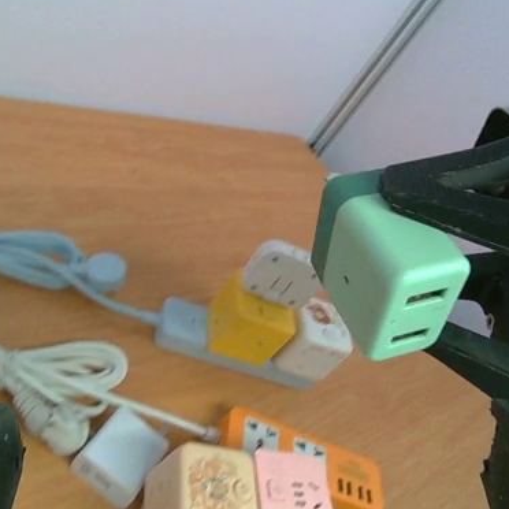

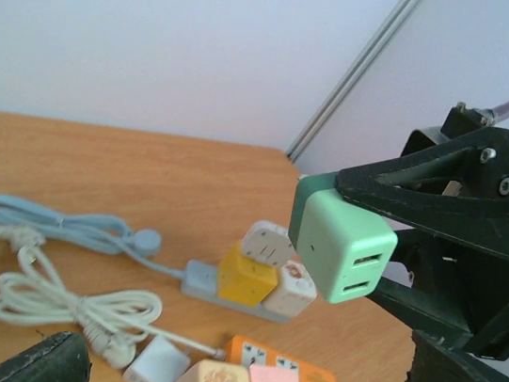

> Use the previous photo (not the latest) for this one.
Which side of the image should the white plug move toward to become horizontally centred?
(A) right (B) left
A
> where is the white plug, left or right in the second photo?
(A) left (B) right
A
